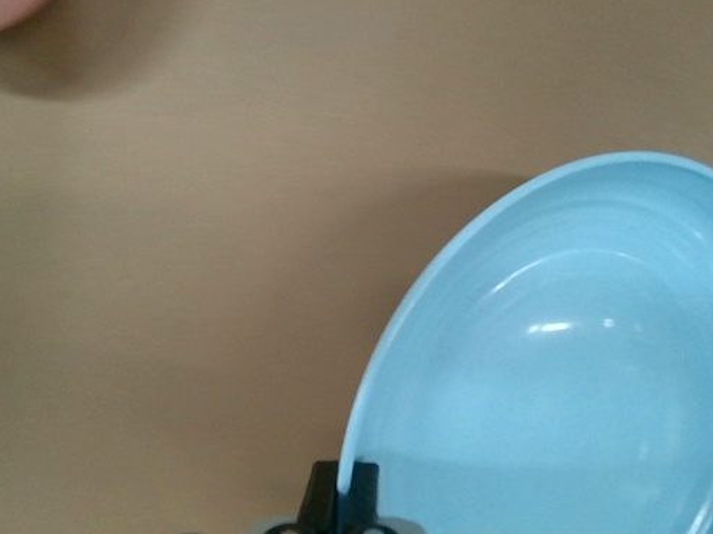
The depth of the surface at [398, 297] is 0.247 metres.
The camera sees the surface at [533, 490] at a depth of 0.189 metres.
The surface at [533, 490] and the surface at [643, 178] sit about 0.112 metres from each other.
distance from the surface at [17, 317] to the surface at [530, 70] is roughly 0.261 metres
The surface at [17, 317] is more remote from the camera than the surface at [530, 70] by 0.042 metres.
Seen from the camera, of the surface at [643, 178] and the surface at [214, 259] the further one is the surface at [214, 259].
